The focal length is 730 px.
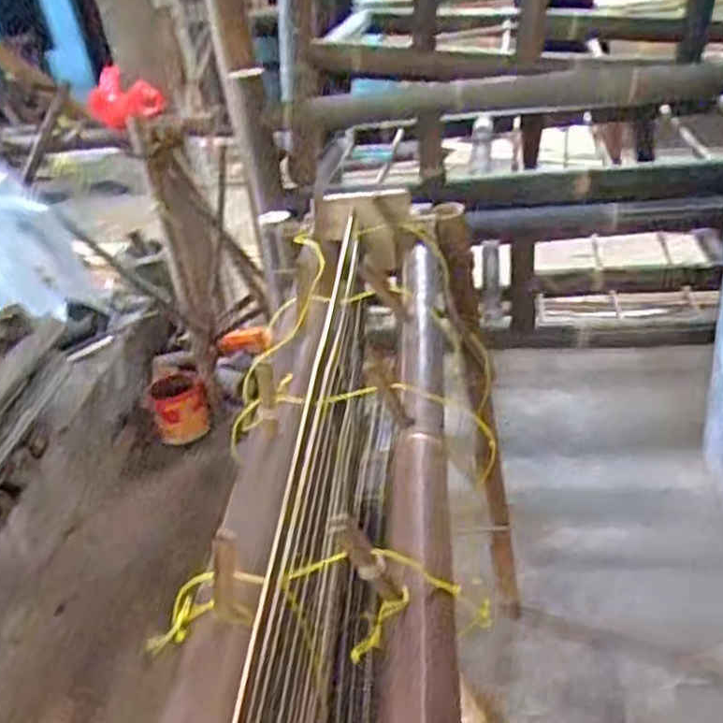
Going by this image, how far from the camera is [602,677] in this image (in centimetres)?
134.5

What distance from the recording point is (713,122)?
2.018 metres

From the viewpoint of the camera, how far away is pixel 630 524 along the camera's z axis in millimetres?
1634

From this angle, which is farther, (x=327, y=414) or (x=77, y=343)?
(x=77, y=343)

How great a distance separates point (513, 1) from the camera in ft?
5.286

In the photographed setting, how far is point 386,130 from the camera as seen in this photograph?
2.019 metres

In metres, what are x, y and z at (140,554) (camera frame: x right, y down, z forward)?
(-0.545, 0.476, 1.832)

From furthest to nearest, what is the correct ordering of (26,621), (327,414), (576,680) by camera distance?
(26,621) > (576,680) > (327,414)

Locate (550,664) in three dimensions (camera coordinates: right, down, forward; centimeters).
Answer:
(35.0, 56.1, 135.1)

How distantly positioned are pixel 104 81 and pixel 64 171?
2.786 ft

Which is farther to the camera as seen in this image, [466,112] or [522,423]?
[522,423]

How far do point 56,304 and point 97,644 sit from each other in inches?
31.12

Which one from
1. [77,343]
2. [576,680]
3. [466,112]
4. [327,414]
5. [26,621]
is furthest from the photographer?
[77,343]

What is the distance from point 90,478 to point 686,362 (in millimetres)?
1561

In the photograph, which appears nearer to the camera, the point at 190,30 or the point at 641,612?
the point at 641,612

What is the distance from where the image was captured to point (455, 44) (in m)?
1.426

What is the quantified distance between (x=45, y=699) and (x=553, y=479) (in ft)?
3.872

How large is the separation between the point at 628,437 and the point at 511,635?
2.825 feet

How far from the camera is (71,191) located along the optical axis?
2494mm

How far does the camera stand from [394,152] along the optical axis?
7.159ft

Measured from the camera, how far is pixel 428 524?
0.636 meters

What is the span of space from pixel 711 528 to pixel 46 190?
91.45 inches

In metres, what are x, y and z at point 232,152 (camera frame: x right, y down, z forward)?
(-0.379, -0.614, 2.154)
